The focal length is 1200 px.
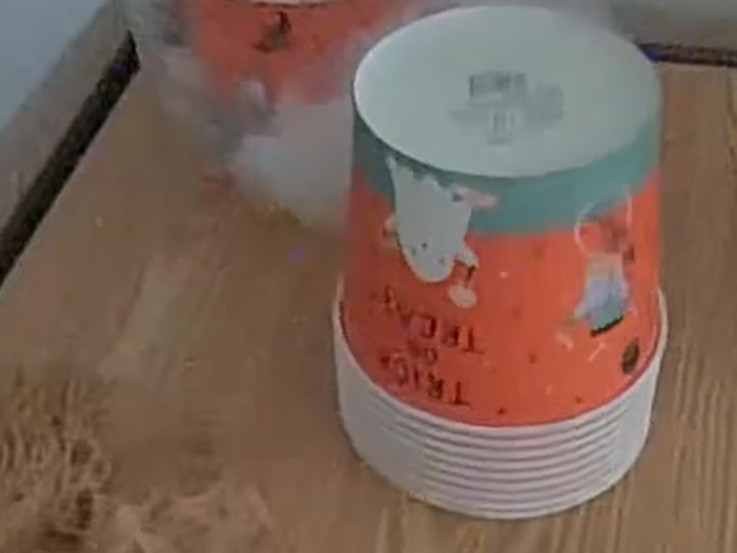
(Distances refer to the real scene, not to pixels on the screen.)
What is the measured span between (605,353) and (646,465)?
95 mm

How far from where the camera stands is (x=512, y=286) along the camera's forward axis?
494 mm

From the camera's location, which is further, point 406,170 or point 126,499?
point 126,499

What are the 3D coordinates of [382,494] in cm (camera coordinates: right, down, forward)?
(0.7, 10.9, 59.5)

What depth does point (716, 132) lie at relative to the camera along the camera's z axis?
81.9 centimetres

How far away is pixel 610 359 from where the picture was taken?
1.757 feet

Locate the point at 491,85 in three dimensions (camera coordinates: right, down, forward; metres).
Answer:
(0.054, -0.083, 0.528)

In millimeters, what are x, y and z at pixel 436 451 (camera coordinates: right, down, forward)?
(33, 85, 575)

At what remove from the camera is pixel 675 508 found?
22.62 inches

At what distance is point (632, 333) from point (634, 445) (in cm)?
8.1

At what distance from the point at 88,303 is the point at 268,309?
102 millimetres

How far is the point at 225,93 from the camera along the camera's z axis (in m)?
0.757

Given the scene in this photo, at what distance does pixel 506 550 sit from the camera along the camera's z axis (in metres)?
0.565

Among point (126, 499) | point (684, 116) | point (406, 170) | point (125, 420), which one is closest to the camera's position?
point (406, 170)

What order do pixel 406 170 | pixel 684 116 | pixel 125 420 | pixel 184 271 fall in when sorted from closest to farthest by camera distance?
pixel 406 170, pixel 125 420, pixel 184 271, pixel 684 116

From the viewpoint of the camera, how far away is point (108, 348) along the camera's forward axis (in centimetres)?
67.0

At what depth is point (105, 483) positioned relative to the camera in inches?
22.84

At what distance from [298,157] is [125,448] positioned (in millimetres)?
206

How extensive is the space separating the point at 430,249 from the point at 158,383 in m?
0.222

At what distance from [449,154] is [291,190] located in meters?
0.245

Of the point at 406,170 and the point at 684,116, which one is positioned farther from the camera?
the point at 684,116

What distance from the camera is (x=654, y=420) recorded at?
2.018 feet
